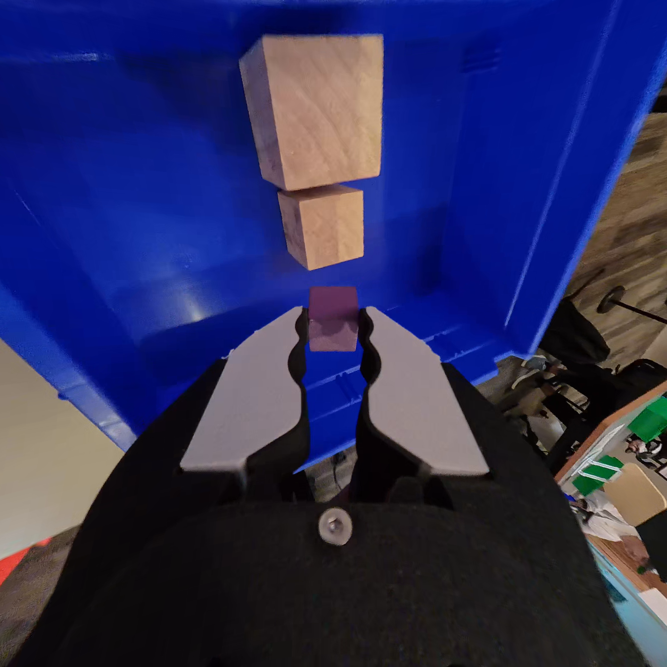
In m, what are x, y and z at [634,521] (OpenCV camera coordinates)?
(1.700, 1.063, 1.581)

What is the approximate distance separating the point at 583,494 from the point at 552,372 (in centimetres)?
86.9

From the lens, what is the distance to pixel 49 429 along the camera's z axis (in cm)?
19.9

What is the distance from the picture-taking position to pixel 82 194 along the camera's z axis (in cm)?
14.0

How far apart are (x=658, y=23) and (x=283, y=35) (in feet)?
0.506

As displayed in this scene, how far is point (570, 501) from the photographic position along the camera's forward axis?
7.204ft

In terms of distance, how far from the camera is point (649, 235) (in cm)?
195.7

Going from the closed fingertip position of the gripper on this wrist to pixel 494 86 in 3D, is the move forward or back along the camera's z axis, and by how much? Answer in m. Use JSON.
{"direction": "forward", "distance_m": 0.031}

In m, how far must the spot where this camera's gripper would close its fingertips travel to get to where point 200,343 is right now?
0.123

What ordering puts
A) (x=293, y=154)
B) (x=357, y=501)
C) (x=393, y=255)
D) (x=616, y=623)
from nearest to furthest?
(x=616, y=623) → (x=293, y=154) → (x=357, y=501) → (x=393, y=255)

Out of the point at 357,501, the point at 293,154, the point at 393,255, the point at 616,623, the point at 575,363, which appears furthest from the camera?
the point at 575,363

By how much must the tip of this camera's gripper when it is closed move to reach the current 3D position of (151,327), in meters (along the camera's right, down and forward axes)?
(-0.124, 0.006, 0.047)

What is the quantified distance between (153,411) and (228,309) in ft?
0.290

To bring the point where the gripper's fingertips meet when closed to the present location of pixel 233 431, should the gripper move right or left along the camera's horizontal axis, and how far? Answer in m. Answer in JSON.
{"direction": "left", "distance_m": 0.025}

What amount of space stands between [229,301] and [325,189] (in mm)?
100

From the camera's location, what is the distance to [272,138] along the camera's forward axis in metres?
0.124

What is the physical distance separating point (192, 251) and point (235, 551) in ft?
0.562

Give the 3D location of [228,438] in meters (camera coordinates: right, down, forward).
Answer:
(-0.025, 0.025, 0.068)

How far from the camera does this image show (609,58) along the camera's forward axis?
12.8cm

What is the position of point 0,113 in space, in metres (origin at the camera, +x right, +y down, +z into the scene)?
(-0.139, -0.092, 0.117)

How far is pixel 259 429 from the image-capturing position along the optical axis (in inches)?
2.76

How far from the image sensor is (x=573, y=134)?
14.8cm

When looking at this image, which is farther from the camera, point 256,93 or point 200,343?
point 200,343

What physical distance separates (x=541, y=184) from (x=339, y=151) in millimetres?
128

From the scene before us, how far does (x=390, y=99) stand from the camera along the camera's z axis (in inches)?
6.87

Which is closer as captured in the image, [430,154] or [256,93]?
[256,93]

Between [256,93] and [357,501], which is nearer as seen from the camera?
[256,93]
